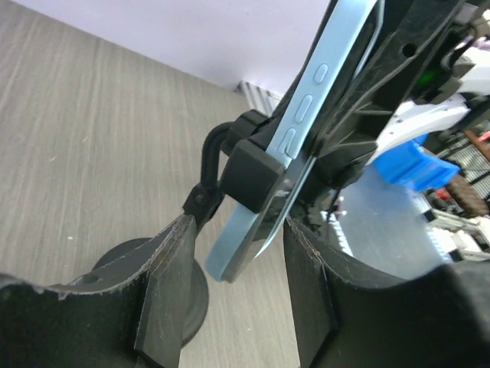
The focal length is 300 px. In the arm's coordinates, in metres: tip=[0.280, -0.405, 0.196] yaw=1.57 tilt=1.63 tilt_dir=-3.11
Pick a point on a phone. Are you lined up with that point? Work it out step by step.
Phone: pixel (240, 241)
Spot straight below the gripper: (238, 222)
Offset right in the image ≈ 0.001 m
Offset up in the image ≈ -0.012 m
Image right, in the arm's axes = (cos(yaw), sin(yaw)) = (cos(1.57), sin(1.57)) = (0.001, 1.000)
Image up, in the arm's axes = (-sin(yaw), cos(yaw)) = (-1.000, 0.001)
Move = offset right × image right + offset up × image up = 0.001 × (0.001, 1.000) + (-0.012) × (-1.000, 0.001) = (0.012, 0.001) m
New position = tip + move = (0.280, -0.405) + (0.012, 0.001) = (0.292, -0.404) m
Distance to move = √(0.012² + 0.001²) = 0.012 m
Lined up (within 0.02 m)? 0.012 < 0.02, so yes
